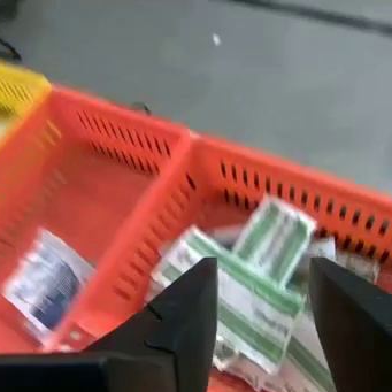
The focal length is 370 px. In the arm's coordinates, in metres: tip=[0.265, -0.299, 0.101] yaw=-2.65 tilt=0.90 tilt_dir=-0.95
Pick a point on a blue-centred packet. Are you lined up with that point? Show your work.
Blue-centred packet: at (44, 276)
Where the gripper would land, going straight down: (281, 323)
Error right in the picture ≈ -0.138 m
Error up in the picture ≈ 0.037 m
Picture right, in the arm's axes = (cos(yaw), sin(yaw)) = (cos(-2.65), sin(-2.65)) = (-0.882, -0.472)
Picture up, in the arm's axes = (-sin(yaw), cos(yaw)) = (0.472, -0.882)
Move = error right × picture right + error up × picture up = -0.138 × (-0.882, -0.472) + 0.037 × (0.472, -0.882) = (0.139, 0.033) m
Target = tip + move = (0.265, -0.299) + (0.139, 0.033) = (0.404, -0.266) m
Length of the move = √(0.139² + 0.033²) = 0.143 m
Lined up (within 0.02 m)? 0.143 ≥ 0.02, so no
